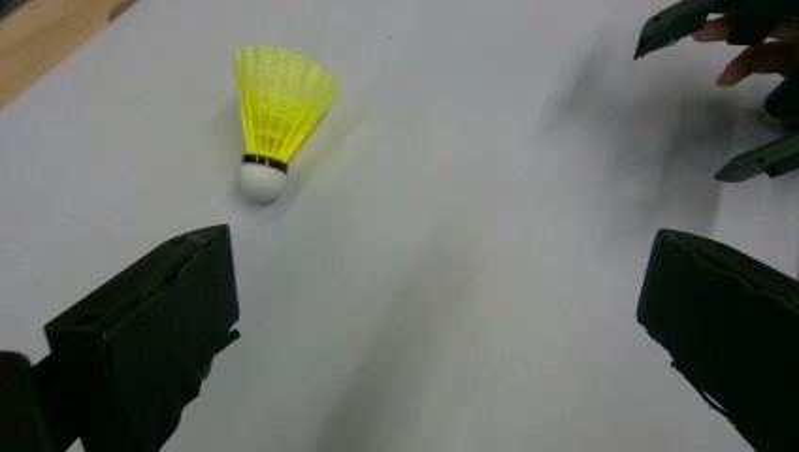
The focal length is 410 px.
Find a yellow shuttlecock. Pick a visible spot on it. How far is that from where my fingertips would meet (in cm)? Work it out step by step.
Where the fingertips would meet: at (434, 253), depth ≈ 11.4 cm
Yellow shuttlecock: at (287, 87), depth ≈ 22.9 cm
Ahead = object depth - fingertip depth = 22.9 - 11.4 = 11.5 cm
Right of the fingertips ≈ -7.3 cm
Down from the fingertips ≈ -8.5 cm
Total distance = sqrt(ahead^2 + right^2 + down^2) = sqrt(11.5^2 + (-7.3)^2 + (-8.5)^2) = 16.1 cm
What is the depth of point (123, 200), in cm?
24.3
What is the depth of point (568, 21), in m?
0.337
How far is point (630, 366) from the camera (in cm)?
22.5
